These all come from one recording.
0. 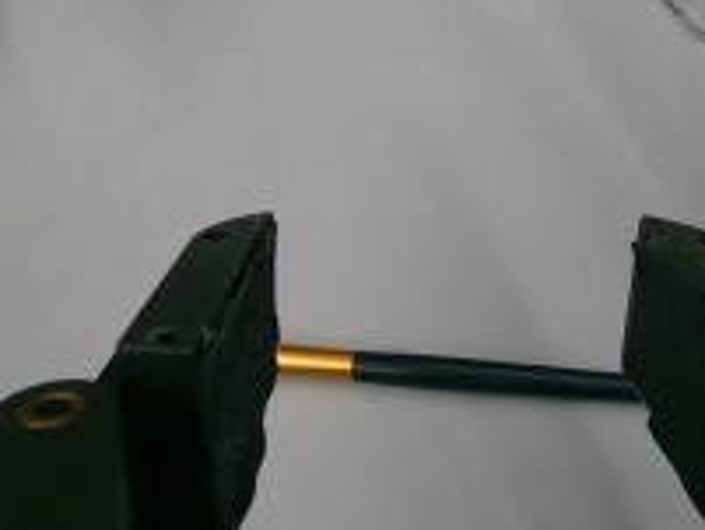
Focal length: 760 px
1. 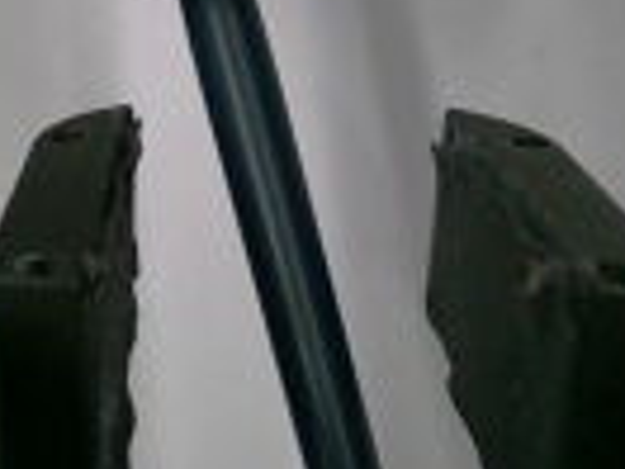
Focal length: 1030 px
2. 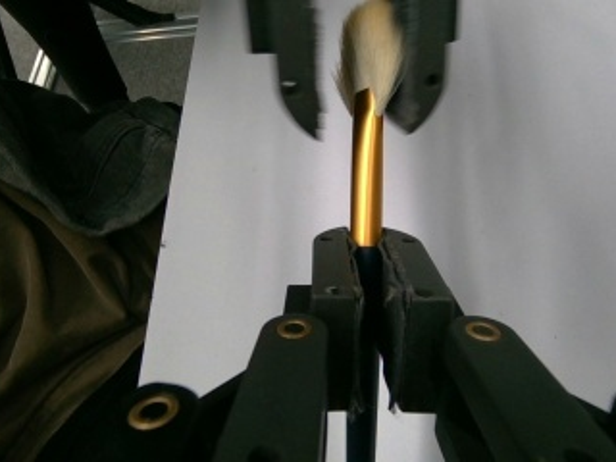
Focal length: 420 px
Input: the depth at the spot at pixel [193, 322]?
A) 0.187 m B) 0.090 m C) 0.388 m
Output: A
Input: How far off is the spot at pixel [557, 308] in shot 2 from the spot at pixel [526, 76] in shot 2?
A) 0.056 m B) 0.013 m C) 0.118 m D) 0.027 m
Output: C
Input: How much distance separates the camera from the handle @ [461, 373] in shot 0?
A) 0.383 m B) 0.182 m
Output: B
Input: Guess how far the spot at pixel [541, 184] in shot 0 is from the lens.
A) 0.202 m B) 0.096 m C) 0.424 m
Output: A
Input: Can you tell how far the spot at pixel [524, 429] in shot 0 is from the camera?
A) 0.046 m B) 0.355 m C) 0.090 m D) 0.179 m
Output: D
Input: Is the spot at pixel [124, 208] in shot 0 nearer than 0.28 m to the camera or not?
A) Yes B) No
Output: A
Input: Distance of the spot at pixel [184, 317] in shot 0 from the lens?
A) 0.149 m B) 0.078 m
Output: B
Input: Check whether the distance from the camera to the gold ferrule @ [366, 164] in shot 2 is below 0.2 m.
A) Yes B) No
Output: A
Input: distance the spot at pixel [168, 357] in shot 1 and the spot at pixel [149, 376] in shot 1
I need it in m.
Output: 0.004 m.
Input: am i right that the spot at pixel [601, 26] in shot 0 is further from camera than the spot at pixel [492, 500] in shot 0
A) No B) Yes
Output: B
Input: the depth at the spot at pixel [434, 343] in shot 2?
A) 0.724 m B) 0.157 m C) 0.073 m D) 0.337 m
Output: C
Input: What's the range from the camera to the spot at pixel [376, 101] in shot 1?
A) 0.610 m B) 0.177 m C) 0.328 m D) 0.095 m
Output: B
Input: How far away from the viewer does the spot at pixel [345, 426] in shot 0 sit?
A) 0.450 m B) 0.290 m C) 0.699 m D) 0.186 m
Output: D
